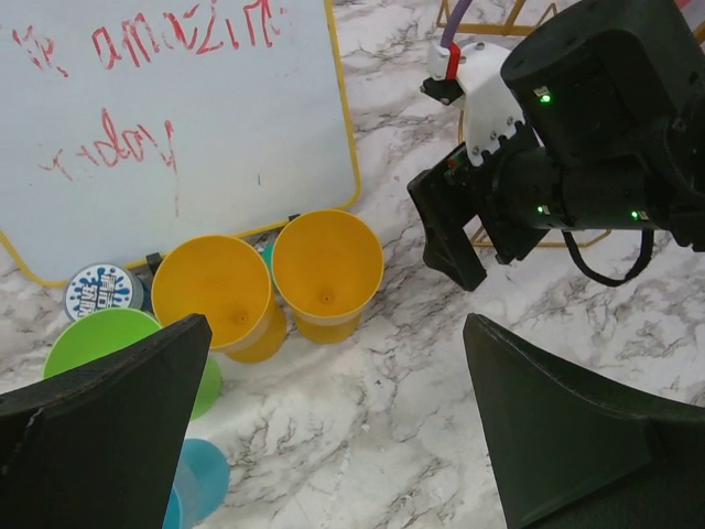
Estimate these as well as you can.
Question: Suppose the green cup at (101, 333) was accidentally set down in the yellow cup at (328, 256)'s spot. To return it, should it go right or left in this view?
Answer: left

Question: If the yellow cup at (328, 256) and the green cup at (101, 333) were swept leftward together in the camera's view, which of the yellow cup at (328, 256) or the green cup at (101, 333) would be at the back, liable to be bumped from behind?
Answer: the yellow cup

